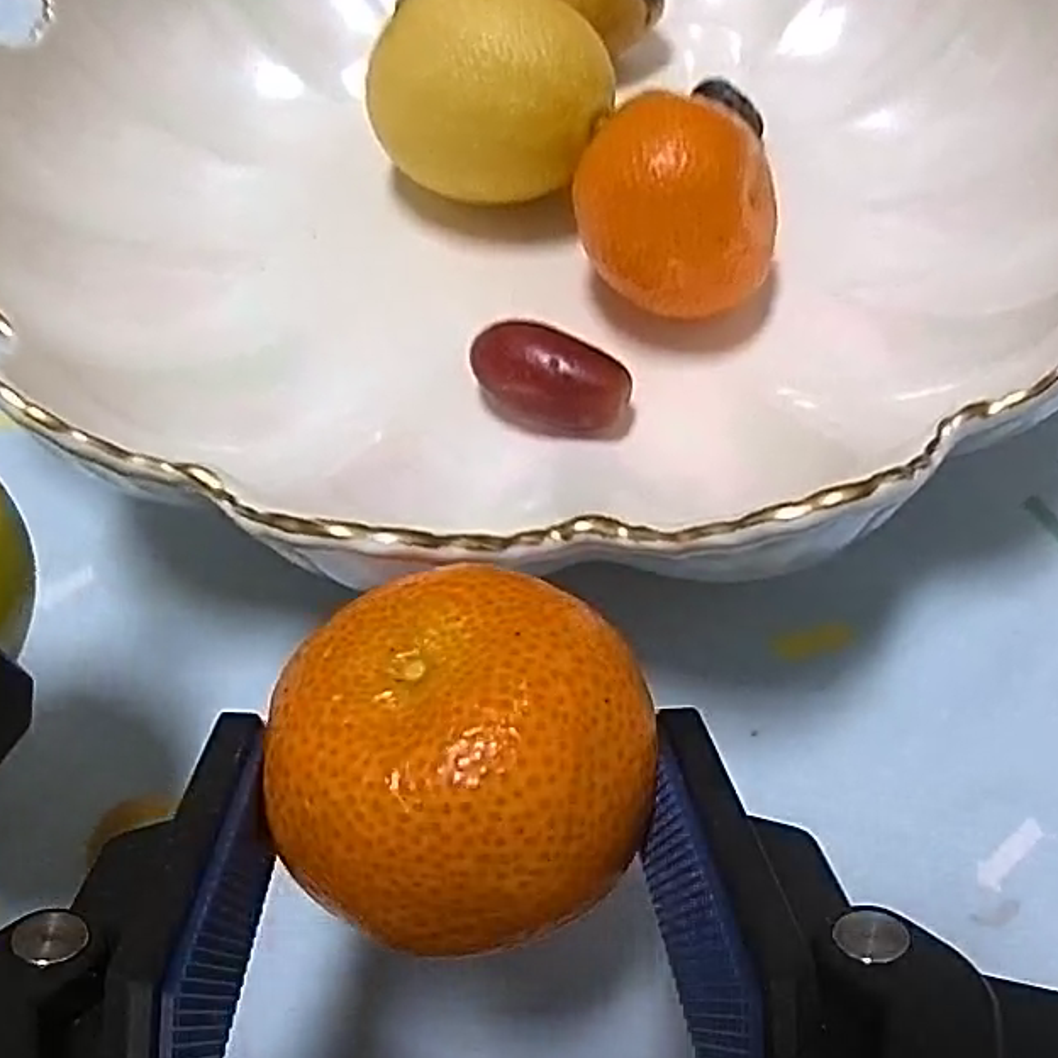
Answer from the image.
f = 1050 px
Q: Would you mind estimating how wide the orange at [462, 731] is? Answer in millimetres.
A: 41 mm
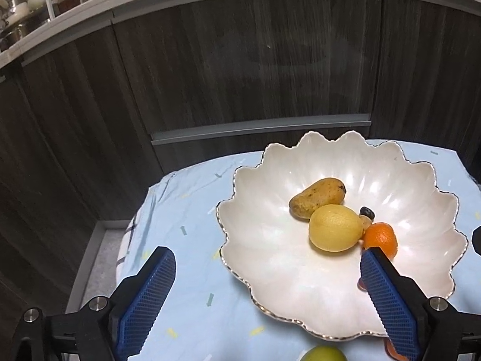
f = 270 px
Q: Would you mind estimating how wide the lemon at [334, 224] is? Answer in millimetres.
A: 60 mm
